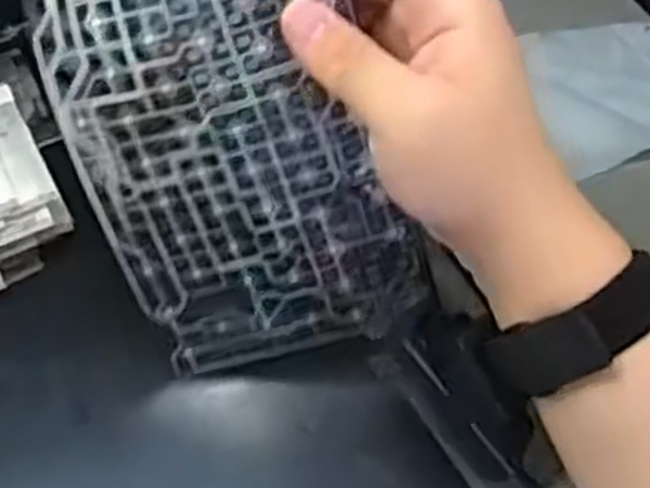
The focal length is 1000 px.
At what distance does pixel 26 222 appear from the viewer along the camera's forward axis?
464mm

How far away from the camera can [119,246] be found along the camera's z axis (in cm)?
40.6

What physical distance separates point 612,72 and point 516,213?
0.281m

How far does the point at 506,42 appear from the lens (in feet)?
1.110

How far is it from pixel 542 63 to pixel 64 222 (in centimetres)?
28.5

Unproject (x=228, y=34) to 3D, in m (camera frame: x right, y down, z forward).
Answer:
(-0.034, -0.073, 0.346)

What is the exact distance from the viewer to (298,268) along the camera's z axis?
0.414 meters

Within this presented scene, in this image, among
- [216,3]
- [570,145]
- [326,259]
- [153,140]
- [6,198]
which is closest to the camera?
[216,3]

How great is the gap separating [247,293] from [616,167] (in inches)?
9.70

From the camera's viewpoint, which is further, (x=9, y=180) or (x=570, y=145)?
(x=570, y=145)

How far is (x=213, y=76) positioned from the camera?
14.04 inches

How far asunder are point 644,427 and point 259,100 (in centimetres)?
17.5

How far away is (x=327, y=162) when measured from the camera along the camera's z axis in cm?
38.4

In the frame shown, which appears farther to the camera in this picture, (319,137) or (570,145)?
(570,145)

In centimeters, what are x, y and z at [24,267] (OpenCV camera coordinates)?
(-14.5, 1.1, 47.8)

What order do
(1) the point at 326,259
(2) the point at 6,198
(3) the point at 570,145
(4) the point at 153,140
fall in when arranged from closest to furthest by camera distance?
(4) the point at 153,140 → (1) the point at 326,259 → (2) the point at 6,198 → (3) the point at 570,145

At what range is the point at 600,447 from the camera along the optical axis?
0.357 m

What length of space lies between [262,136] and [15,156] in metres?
0.161

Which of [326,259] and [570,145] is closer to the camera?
[326,259]

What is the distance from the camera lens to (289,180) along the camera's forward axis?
387mm

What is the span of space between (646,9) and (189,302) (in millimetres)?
372

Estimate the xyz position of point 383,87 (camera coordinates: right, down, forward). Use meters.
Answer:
(0.019, -0.051, 0.326)

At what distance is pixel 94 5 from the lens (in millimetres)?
352
